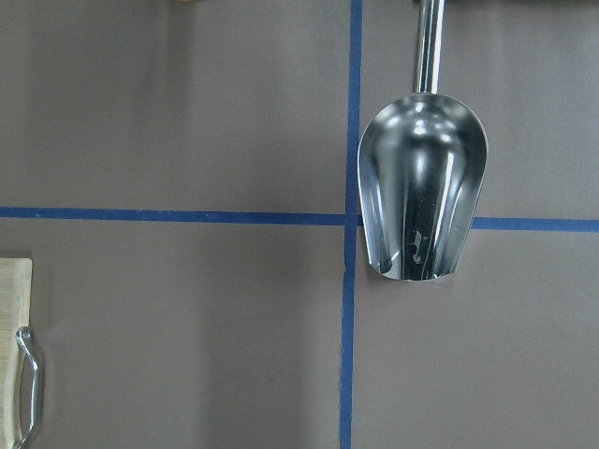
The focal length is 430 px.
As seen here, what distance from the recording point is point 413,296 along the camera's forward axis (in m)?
0.36

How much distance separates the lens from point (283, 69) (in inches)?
15.26

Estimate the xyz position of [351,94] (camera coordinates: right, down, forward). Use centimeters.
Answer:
(4.5, -11.3, 38.0)

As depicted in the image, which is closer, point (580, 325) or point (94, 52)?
point (580, 325)

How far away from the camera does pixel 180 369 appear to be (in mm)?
379

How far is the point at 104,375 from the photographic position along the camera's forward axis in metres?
0.39

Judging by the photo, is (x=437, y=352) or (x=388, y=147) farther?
(x=437, y=352)

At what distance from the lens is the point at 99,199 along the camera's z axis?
0.40m

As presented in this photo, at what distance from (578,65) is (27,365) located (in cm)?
54.6

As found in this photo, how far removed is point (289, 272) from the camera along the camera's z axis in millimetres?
375

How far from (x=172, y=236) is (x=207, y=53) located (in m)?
0.17

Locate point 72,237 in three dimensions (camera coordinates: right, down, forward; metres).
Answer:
(-0.209, 0.013, 0.396)

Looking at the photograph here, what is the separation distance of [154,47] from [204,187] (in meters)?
0.14

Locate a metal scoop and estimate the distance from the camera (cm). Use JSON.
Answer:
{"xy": [424, 187], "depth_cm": 33.6}

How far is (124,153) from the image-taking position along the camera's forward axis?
39.7cm

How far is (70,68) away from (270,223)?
242 millimetres

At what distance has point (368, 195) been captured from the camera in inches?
13.44

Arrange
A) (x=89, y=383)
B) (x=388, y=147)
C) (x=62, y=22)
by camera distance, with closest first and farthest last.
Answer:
(x=388, y=147), (x=89, y=383), (x=62, y=22)
